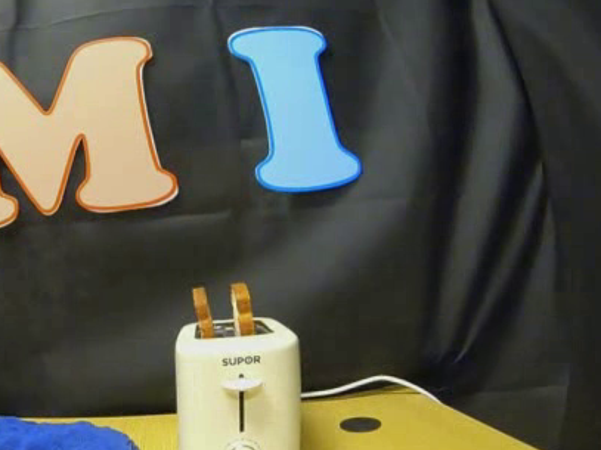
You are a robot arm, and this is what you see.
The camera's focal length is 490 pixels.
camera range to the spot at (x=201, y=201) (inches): 27.3
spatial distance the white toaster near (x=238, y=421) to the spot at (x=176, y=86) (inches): 22.4
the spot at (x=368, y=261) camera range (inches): 27.9
